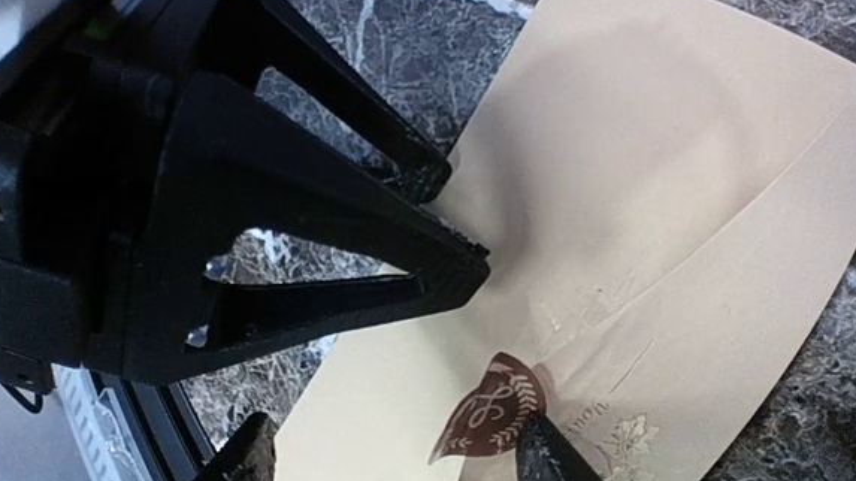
### Relative to the envelope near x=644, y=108, is a leftward gripper move in the camera view a move toward or away from it?
away from

### From the middle of the image, which direction, left or right, should a sideways sweep go so that it meets the envelope on its way to the border?
right

